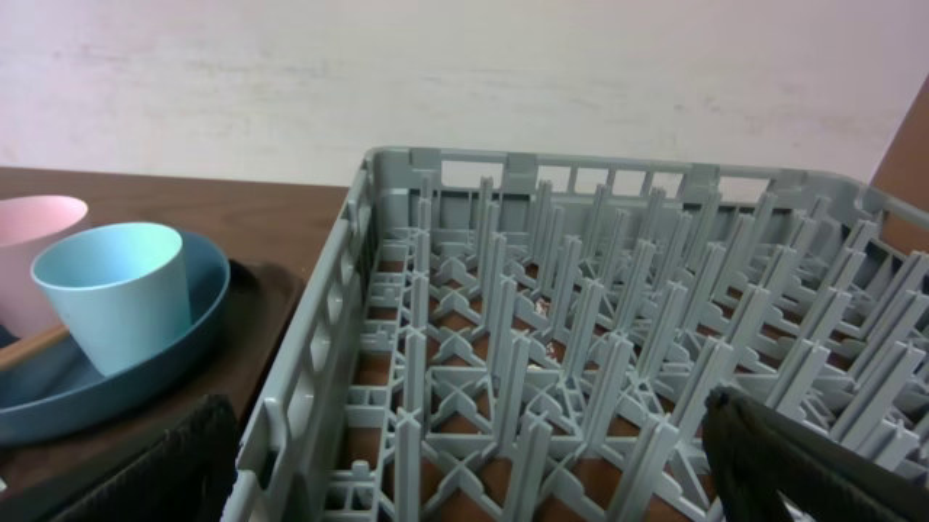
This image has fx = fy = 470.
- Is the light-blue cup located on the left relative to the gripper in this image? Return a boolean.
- true
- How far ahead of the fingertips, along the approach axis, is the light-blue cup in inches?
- ~6.3 inches
